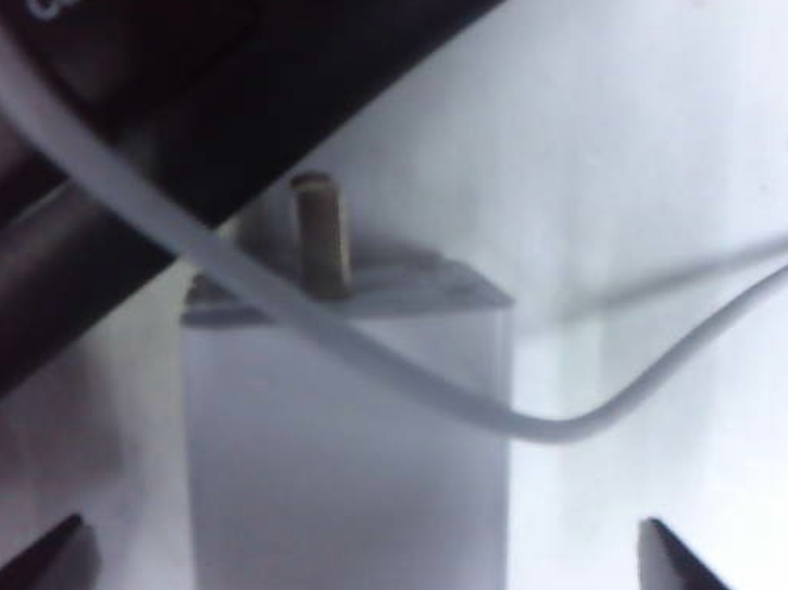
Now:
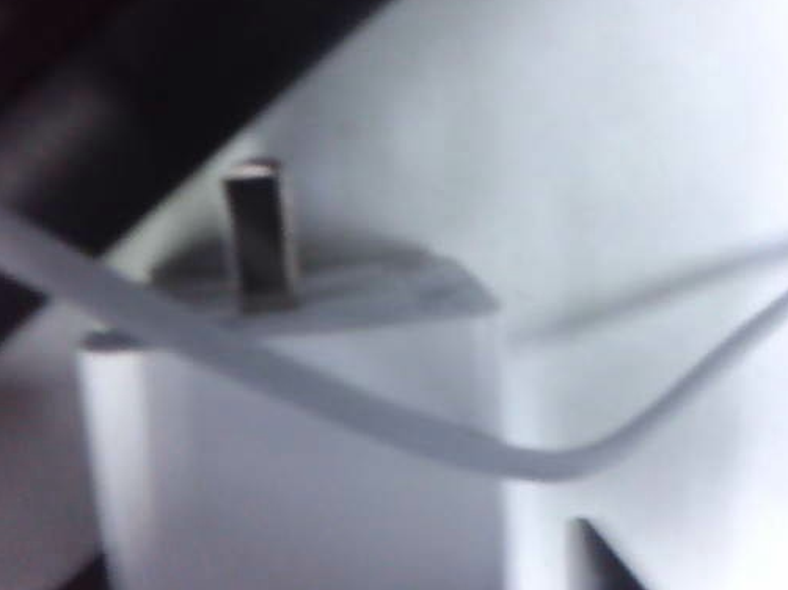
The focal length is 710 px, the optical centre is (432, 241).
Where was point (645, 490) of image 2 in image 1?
[622, 459]
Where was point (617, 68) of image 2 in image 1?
[608, 104]
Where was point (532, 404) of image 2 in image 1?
[531, 385]
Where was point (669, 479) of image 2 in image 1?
[642, 450]
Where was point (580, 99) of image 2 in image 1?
[577, 129]
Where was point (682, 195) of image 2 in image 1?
[658, 210]
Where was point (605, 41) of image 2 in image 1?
[599, 81]
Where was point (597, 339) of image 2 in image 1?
[586, 331]
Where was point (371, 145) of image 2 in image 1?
[404, 164]
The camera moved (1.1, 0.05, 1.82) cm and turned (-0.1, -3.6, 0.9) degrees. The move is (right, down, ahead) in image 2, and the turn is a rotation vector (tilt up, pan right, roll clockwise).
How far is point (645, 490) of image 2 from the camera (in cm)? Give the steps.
In image 1: (622, 459)
Lens distortion: small
With the camera's turn undone = (622, 459) rotated by (0.1, 3.6, -0.9) degrees = (674, 458)
Parallax in y = 458 - 490 = -32 px
Pixels from centre = 458 - 241 = 217 px
Depth = (focal length · move down - pixels from centre · move ahead) / parallax = (710 · 0.05 - 217 · 1.82) / (-32) = (35.5 - 394.94) / (-32) = -359.44 / (-32) = 11.2 cm
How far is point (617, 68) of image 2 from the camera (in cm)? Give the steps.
In image 1: (608, 104)
Lens distortion: small
With the camera's turn undone = (608, 104) rotated by (0.1, 3.6, -0.9) degrees = (654, 97)
Parallax in x = 654 - 617 = 37 px
Pixels from centre = 654 - 432 = 222 px
Depth = (focal length · move right - pixels from centre · move ahead) / parallax = (710 · 1.1 - 222 · 1.82) / 37 = (781 - 404.04) / 37 = 376.96 / 37 = 10.2 cm
